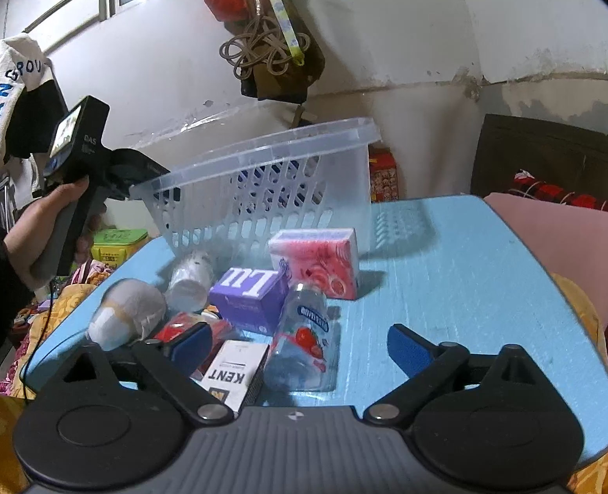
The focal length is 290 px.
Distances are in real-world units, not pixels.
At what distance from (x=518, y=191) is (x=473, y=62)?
0.657 meters

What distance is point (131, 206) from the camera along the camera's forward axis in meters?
1.091

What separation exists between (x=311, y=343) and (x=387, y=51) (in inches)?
45.79

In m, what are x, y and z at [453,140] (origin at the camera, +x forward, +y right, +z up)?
(1.064, 0.629, 0.457)

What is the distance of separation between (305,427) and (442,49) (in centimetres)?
134.2

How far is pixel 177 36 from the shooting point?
83.7 centimetres

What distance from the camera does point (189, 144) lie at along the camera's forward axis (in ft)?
3.336

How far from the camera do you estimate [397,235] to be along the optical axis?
1.006ft

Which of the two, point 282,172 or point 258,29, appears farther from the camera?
point 258,29

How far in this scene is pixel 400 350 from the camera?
4.45 inches

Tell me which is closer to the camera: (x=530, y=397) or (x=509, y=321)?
(x=530, y=397)

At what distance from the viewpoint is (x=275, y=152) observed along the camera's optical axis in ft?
0.718

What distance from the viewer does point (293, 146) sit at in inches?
8.45

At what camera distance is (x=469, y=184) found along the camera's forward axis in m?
1.145

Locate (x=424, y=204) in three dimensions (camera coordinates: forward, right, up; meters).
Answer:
(0.364, 0.161, 0.057)

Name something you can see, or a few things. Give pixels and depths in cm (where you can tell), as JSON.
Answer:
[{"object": "blue table", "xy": [453, 270], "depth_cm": 22.7}, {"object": "pink tissue pack", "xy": [316, 261], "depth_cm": 22.1}, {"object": "strawberry drink bottle", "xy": [304, 339], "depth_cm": 15.7}, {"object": "white KENT box", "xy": [234, 377], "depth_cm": 15.9}, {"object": "red packet", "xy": [179, 329]}, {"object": "grey-white pouch", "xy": [127, 312], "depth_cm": 20.9}]

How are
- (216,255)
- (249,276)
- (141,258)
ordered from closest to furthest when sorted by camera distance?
1. (249,276)
2. (216,255)
3. (141,258)

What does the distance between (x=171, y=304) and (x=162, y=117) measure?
101.0cm
